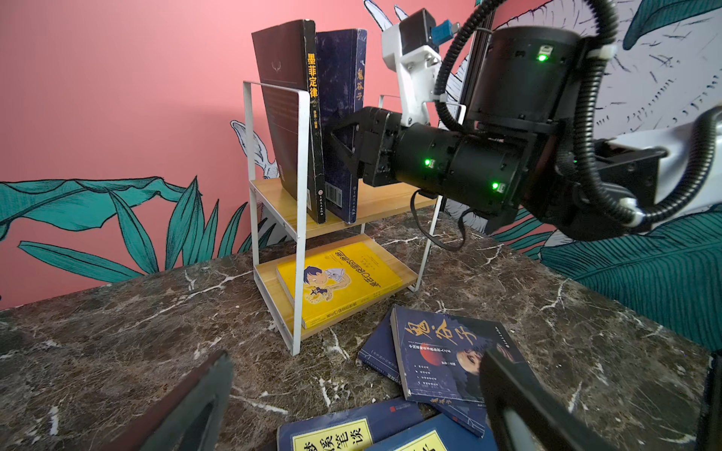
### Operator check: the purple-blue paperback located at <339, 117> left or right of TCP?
Left

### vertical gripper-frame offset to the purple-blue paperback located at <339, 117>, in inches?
Up: 2.1 inches

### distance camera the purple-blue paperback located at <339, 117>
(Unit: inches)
11.6 inches

